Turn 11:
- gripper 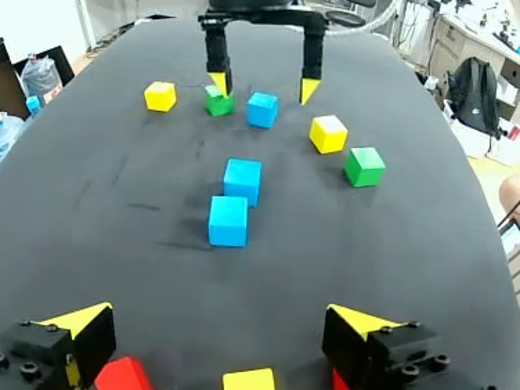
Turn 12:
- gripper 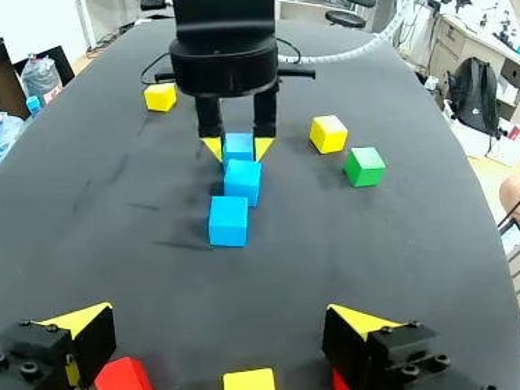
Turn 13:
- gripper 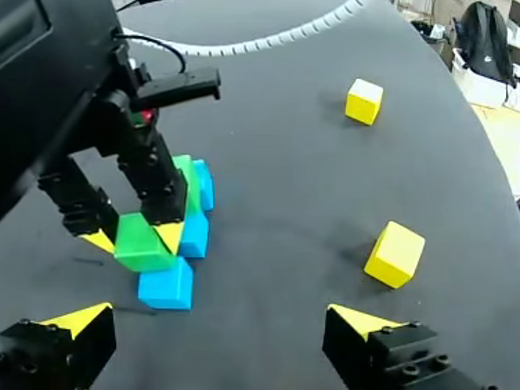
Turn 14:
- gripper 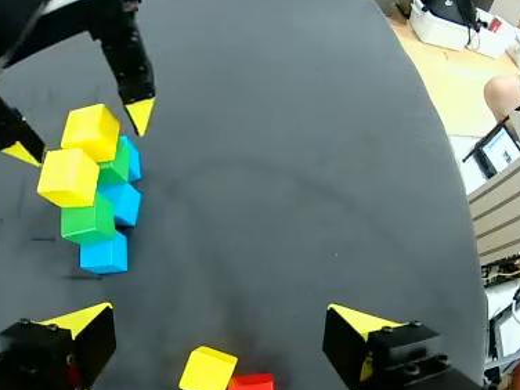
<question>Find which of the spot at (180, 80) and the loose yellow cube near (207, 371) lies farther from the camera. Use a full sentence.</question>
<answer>In terms of distance to the camera, between the spot at (180, 80) and the loose yellow cube near (207, 371) the larger belongs to the spot at (180, 80).</answer>
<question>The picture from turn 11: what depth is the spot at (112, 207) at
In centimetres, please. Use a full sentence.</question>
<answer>The range from the camera to the spot at (112, 207) is 26.1cm.</answer>
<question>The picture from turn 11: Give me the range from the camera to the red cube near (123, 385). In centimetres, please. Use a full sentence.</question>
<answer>The camera's distance to the red cube near (123, 385) comes out to 13.8cm.</answer>
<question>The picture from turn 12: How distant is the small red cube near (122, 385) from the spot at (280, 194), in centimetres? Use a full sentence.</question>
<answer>The 3D distance between the spot at (280, 194) and the small red cube near (122, 385) comes to 21.5cm.</answer>
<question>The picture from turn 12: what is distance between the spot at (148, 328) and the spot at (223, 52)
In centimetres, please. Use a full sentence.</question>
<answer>The spot at (148, 328) and the spot at (223, 52) are 19.8cm apart.</answer>
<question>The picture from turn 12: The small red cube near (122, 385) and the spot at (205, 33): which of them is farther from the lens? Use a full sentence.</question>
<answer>When the small red cube near (122, 385) and the spot at (205, 33) are compared by camera distance, the farther is the spot at (205, 33).</answer>
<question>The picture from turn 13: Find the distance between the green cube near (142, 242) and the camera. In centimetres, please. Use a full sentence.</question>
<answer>The camera depth at the green cube near (142, 242) is 16.0cm.</answer>
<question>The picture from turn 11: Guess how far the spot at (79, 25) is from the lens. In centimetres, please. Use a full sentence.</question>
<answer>The camera depth at the spot at (79, 25) is 211.2cm.</answer>
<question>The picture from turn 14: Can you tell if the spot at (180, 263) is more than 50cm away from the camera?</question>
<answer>nope</answer>
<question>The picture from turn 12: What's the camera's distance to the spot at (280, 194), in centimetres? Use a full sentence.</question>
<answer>The spot at (280, 194) lies at roughly 28.5cm from the camera.</answer>
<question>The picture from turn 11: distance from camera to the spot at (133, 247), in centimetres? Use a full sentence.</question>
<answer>Looking through the camera, the spot at (133, 247) is about 23.5cm away.</answer>
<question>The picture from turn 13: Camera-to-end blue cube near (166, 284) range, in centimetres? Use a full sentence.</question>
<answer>The distance from the camera to the end blue cube near (166, 284) is 17.4cm.</answer>
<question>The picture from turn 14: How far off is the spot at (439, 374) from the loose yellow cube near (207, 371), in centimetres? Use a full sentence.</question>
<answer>Measured in 3D, the distance from the loose yellow cube near (207, 371) to the spot at (439, 374) is 15.1cm.</answer>
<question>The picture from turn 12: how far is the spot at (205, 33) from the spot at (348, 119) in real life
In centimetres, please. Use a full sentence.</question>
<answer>In the real scene, the spot at (348, 119) and the spot at (205, 33) are separated by 26.2cm, point to point.</answer>
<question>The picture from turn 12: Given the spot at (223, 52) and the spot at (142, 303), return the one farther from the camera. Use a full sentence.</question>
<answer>As for the spot at (223, 52) and the spot at (142, 303), the farther away is the spot at (142, 303).</answer>
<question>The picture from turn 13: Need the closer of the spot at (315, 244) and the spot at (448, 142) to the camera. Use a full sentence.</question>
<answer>In the depth comparison of the spot at (315, 244) and the spot at (448, 142), the closer one is the spot at (315, 244).</answer>
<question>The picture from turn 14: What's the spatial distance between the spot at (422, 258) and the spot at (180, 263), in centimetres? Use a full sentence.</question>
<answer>The distance of the spot at (422, 258) from the spot at (180, 263) is about 20.4cm.</answer>
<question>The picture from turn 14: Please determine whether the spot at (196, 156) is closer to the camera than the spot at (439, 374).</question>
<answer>nope</answer>
